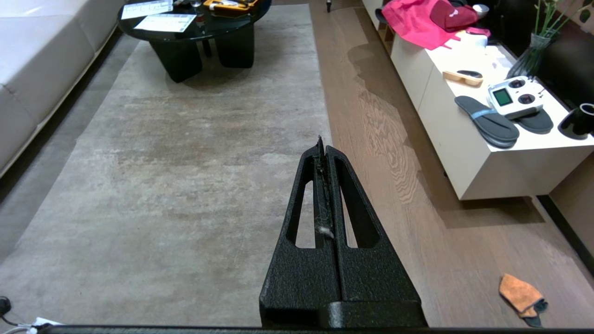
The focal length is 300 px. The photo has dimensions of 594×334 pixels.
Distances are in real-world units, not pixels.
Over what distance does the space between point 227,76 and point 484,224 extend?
1.771m

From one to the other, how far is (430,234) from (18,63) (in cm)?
217.0

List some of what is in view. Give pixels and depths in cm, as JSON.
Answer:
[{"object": "cloth", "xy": [519, 294], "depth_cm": 108.2}]

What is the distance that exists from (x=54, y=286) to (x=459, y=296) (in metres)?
1.560

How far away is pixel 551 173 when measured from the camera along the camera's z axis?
116.4cm

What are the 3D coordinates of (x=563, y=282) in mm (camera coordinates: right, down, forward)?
(1016, 414, 1135)

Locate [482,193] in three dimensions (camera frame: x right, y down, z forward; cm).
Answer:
(76.5, 8.2, 122.7)

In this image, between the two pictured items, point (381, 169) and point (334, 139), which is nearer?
point (381, 169)

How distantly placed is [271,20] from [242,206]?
1946mm

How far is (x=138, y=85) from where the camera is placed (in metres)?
2.057

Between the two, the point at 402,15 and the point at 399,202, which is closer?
the point at 399,202

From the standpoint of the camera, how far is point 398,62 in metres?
1.874

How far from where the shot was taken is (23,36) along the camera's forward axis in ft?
5.601

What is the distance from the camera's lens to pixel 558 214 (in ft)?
4.215

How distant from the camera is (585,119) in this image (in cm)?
102.1

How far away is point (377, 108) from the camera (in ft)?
6.020

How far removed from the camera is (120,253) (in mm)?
1257

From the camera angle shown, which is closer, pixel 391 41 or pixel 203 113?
pixel 203 113
